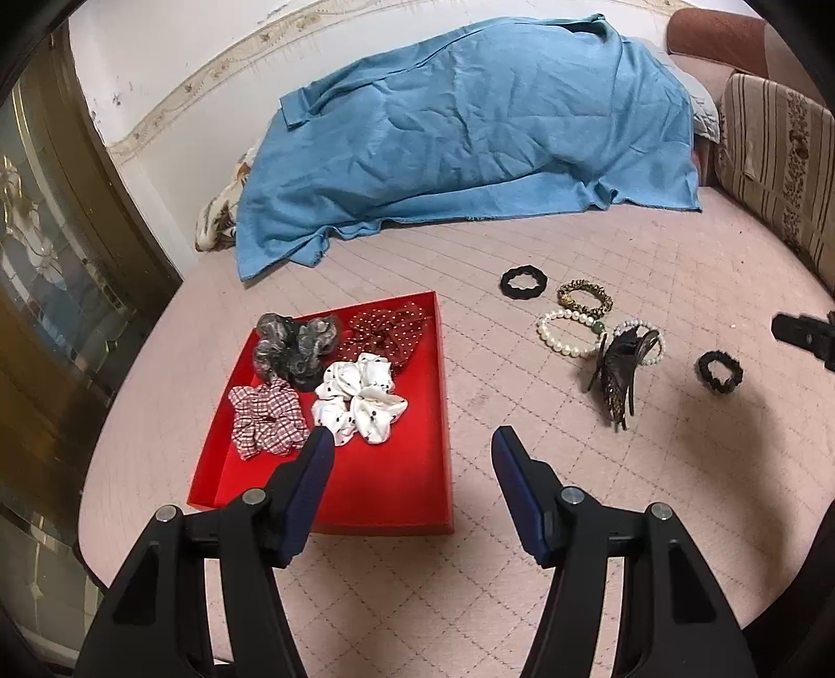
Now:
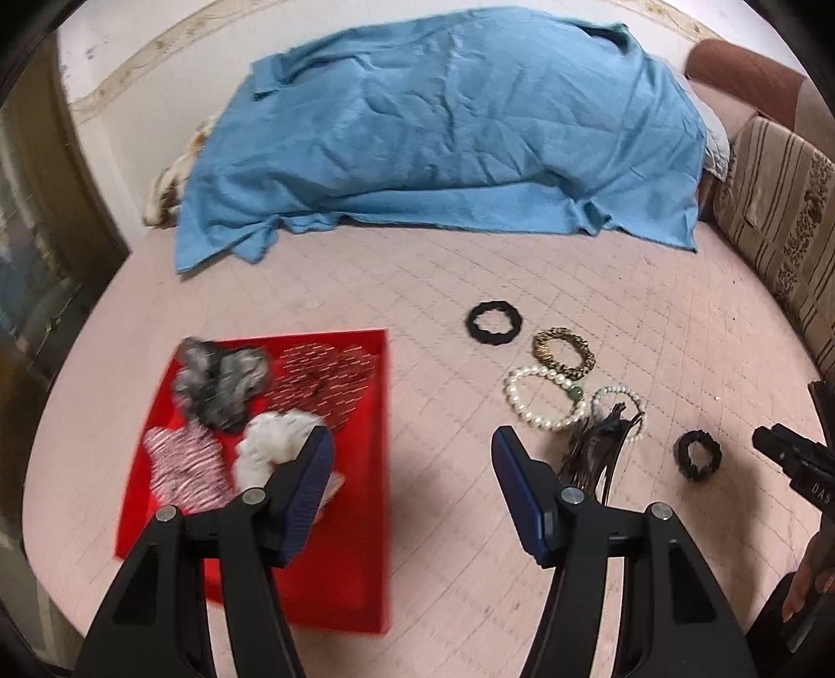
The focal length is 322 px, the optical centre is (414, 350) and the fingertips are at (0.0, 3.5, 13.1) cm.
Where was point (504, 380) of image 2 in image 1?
[536, 324]
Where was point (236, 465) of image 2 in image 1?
[314, 404]
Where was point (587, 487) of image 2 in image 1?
[618, 401]
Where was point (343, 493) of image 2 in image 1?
[408, 418]
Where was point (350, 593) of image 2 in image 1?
[417, 502]
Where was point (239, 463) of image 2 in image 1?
[317, 402]
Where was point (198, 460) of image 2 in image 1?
[279, 404]
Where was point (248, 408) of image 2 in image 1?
[322, 363]
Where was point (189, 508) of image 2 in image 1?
[270, 447]
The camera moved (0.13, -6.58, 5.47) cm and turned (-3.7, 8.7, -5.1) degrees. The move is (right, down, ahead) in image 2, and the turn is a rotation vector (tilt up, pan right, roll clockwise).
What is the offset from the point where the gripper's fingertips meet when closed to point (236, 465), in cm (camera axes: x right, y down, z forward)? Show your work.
Same point in image 1: (314, 404)
Lens distortion: too large to triangulate
Depth ≈ 20.7 cm
Right of the camera ≈ -13.6 cm
Down from the camera ≈ 8.8 cm
Offset = (right, down, depth) - fingertips = (-13.6, 8.8, 20.7) - (0.0, 3.5, 13.1) = (-13.6, 5.3, 7.6) cm
Would closing now pinch that exact spot? no
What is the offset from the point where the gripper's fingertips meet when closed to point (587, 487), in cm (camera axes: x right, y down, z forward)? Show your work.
Same point in image 1: (618, 401)
Lens distortion: too large to triangulate
Depth ≈ 18.8 cm
Right of the camera ≈ 12.3 cm
Down from the camera ≈ 9.7 cm
Offset = (right, down, depth) - fingertips = (12.3, 9.7, 18.8) - (0.0, 3.5, 13.1) = (12.3, 6.2, 5.7) cm
Would closing now pinch that exact spot? no
